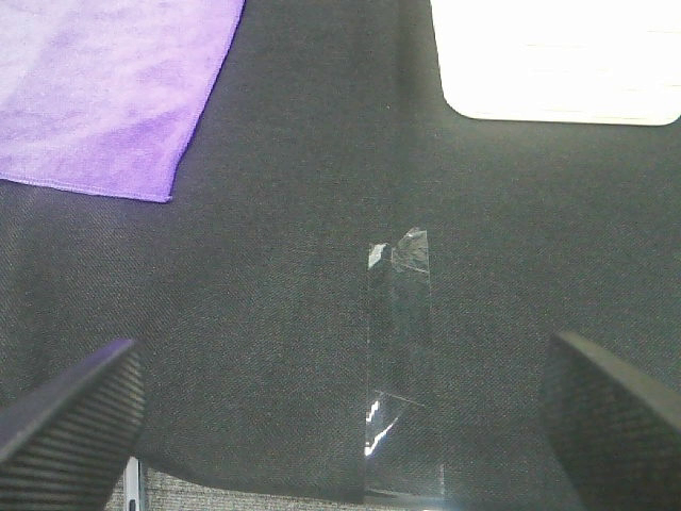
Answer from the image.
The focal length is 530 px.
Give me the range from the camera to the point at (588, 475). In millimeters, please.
103 millimeters.
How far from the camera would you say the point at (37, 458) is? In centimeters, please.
8.1 centimeters.
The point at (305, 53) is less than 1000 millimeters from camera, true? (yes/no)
Yes.
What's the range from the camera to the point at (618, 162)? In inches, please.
17.6 inches.
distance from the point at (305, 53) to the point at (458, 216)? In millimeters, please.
220 millimeters.
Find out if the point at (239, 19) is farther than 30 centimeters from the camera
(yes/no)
Yes.
